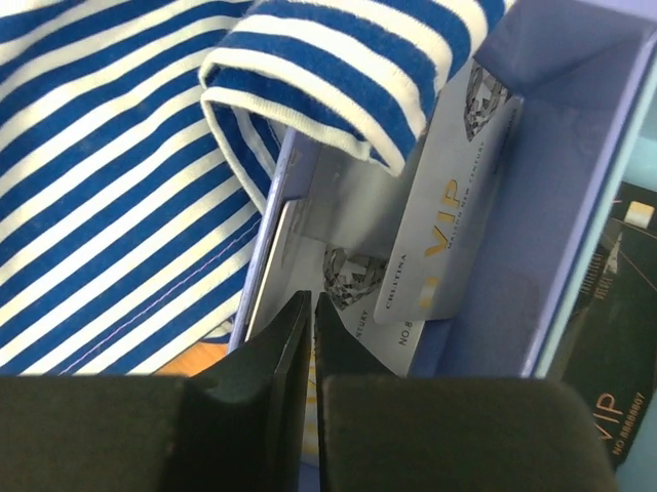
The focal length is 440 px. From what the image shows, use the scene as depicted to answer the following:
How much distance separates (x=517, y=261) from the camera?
0.128 metres

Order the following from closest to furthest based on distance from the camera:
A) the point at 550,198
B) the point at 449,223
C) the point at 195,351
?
the point at 550,198 < the point at 449,223 < the point at 195,351

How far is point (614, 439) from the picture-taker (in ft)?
0.530

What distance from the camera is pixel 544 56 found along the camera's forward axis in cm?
12.3

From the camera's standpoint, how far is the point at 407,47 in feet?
0.246

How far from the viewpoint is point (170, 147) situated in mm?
129

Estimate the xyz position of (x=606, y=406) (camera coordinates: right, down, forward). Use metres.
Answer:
(0.101, 0.059, 0.160)

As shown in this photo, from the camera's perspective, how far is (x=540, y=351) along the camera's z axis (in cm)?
10.8

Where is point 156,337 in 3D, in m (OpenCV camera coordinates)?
(-0.053, 0.028, 0.136)

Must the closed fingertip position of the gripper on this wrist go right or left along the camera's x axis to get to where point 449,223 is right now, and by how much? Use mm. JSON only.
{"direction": "right", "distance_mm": 46}

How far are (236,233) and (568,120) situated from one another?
4.01 inches

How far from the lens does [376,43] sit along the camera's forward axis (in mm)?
75

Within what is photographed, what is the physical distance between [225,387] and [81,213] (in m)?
0.086

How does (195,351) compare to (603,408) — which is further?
(195,351)

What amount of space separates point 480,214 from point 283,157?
8.6 centimetres

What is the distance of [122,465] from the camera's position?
0.029 meters

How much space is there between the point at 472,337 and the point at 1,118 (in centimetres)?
15.0

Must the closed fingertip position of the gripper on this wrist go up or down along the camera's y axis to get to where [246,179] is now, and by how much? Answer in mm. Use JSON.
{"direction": "up", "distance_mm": 37}

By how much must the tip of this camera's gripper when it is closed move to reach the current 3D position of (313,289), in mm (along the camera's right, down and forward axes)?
(0, -3, 14)

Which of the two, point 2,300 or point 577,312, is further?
point 577,312

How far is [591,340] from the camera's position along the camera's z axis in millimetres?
157

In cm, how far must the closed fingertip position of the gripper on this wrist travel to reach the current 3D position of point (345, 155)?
5.2

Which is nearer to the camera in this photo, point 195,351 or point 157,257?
point 157,257

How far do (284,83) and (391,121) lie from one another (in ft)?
0.079

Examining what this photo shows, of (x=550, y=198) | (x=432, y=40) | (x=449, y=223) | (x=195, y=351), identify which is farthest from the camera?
(x=195, y=351)

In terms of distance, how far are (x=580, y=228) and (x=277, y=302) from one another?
0.292 feet

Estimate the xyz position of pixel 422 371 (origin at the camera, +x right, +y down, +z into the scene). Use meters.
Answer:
(0.037, 0.049, 0.172)
